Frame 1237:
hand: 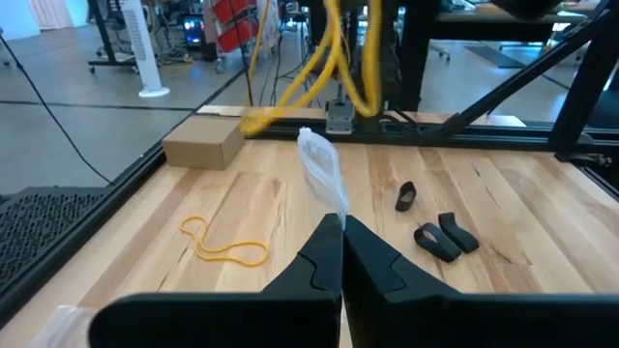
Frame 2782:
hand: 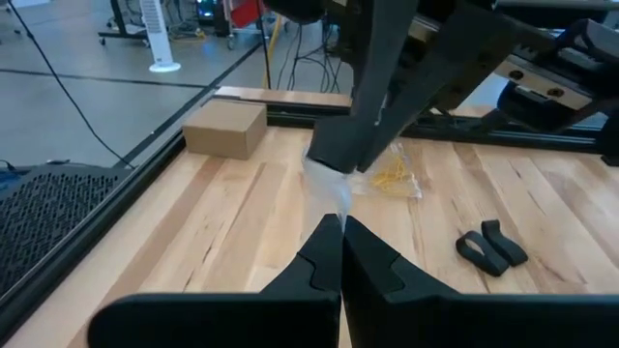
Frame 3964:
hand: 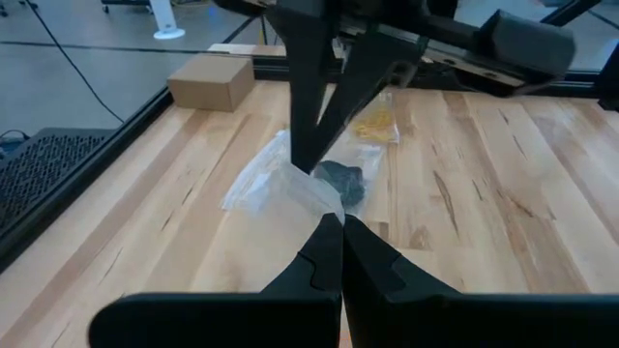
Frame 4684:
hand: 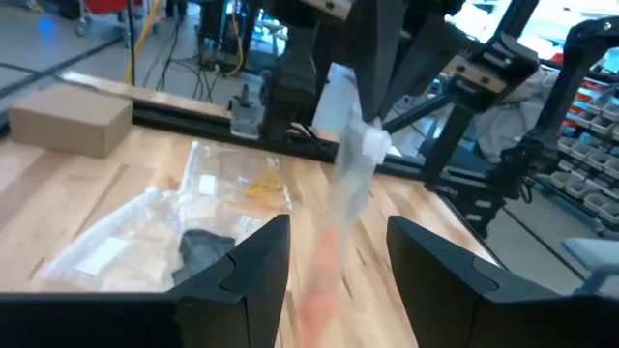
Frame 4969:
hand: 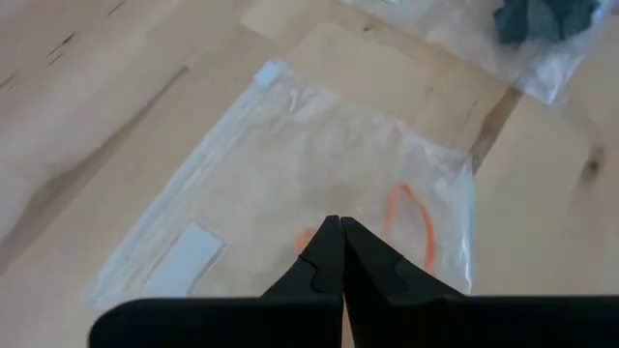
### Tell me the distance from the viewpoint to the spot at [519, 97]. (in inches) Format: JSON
{"value_in": 7.6}

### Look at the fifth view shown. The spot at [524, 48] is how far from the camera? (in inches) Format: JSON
{"value_in": 8.1}

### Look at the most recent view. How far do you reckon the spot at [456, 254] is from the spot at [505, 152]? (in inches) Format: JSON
{"value_in": 2.7}

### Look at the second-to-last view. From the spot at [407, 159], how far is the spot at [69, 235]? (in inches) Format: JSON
{"value_in": 25.5}

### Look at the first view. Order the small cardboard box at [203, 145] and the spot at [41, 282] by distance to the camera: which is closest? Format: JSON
{"value": "spot at [41, 282]"}

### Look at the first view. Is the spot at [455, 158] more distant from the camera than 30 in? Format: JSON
{"value": false}

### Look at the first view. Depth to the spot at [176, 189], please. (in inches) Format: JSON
{"value_in": 19.1}

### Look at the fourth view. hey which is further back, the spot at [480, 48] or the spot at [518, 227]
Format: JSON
{"value": "spot at [518, 227]"}

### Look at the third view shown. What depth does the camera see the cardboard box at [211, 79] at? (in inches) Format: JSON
{"value_in": 19.1}

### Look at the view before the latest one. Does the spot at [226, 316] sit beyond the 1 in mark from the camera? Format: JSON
{"value": true}

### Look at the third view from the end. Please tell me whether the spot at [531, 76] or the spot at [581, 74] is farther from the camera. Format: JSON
{"value": "spot at [581, 74]"}

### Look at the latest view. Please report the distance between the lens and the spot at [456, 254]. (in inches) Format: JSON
{"value_in": 6.3}

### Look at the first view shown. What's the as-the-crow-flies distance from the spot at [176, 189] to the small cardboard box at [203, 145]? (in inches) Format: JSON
{"value_in": 3.2}

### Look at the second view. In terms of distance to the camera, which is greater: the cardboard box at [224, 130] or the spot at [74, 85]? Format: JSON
{"value": "spot at [74, 85]"}

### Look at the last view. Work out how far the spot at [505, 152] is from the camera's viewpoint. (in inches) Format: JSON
{"value_in": 7.1}

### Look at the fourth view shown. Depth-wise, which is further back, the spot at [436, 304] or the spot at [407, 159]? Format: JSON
{"value": "spot at [407, 159]"}

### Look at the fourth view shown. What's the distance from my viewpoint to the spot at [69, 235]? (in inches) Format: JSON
{"value_in": 12.0}

